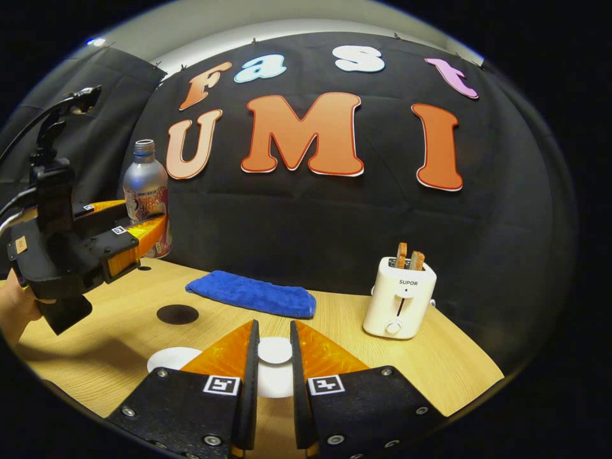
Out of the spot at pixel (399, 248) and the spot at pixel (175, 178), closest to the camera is the spot at pixel (399, 248).
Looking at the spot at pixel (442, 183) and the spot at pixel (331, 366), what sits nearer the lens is the spot at pixel (331, 366).
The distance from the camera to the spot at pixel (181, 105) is 694 mm.
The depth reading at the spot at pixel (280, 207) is 590 mm.
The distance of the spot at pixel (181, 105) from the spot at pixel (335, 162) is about 856 mm.
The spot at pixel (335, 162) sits 530 mm from the camera.
